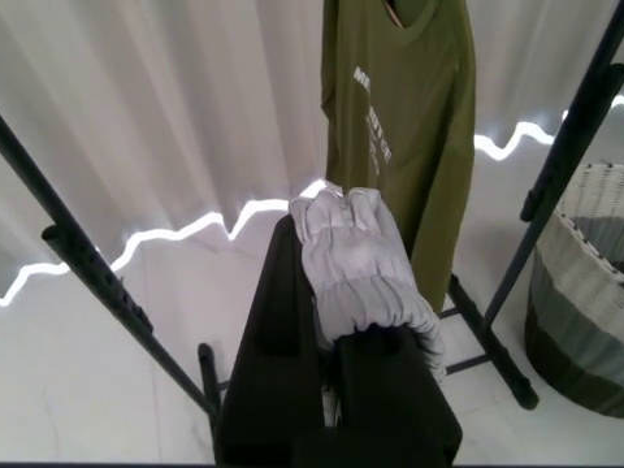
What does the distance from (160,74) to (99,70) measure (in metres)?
0.14

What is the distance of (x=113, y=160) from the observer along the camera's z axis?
115.5 centimetres

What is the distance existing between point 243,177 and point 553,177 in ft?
2.90

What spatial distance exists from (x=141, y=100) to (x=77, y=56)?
0.17 metres

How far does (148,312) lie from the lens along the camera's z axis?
48.39 inches

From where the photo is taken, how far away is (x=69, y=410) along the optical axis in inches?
41.26

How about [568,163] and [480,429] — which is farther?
[480,429]

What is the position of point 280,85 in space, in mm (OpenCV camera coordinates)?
(-89, -405, 1153)

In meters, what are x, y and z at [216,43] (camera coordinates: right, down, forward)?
(-0.234, -0.465, 1.017)

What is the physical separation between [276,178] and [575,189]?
32.06 inches

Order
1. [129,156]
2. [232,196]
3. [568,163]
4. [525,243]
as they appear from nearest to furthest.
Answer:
[568,163]
[525,243]
[129,156]
[232,196]

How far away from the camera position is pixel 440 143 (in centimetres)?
35.7

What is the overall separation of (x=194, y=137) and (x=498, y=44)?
94.3cm

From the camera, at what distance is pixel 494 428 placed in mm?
996

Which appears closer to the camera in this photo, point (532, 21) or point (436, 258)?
point (436, 258)

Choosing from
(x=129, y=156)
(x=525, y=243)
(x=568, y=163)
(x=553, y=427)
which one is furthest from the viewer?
(x=129, y=156)

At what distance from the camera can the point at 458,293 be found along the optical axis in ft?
3.91

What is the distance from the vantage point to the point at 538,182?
2.460 feet

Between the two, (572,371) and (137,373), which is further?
(137,373)

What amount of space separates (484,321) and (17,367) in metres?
1.27

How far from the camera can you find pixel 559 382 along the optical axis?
3.306ft

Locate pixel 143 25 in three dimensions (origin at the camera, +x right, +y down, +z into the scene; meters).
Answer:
(-0.382, -0.473, 0.927)

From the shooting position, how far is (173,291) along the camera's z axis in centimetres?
127.4
